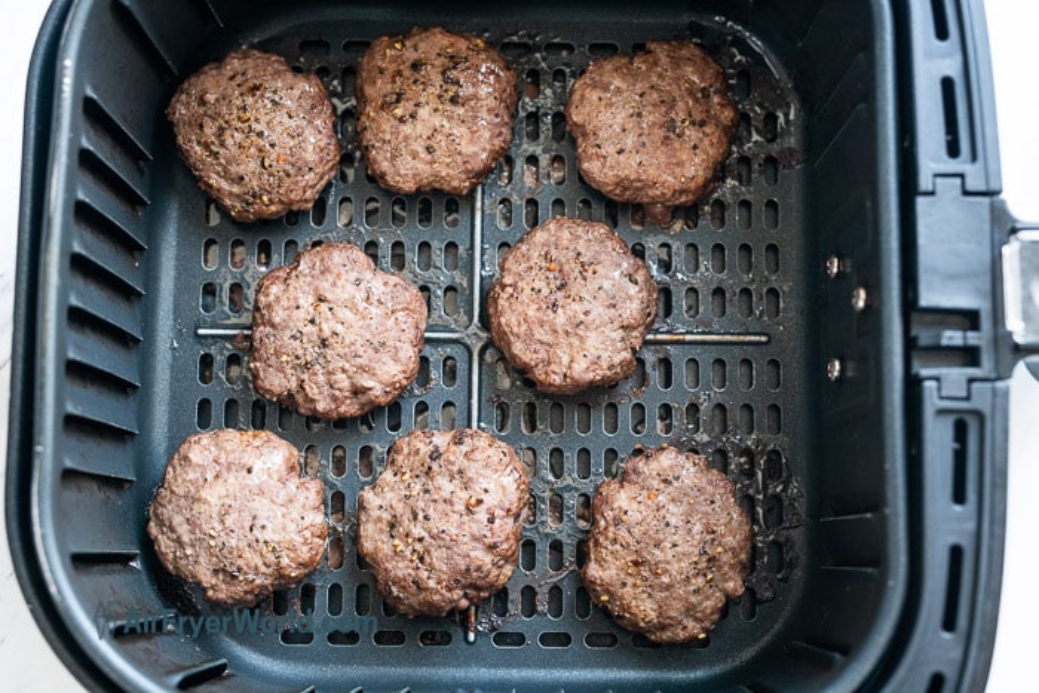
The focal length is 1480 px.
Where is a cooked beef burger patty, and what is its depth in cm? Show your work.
Position in the image: (667, 545)
Opposite edges: (661, 641), (673, 448)
Size in the image = √((673 - 661)² + (641 - 448)²) = 193 px
Real size ≈ 6.3 cm
Depth = focal length × real size / size in the image = 1480 × 6.3 / 193 = 48.3 cm
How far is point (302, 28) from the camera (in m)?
0.517
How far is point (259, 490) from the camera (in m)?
0.483
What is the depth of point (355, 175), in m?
0.514
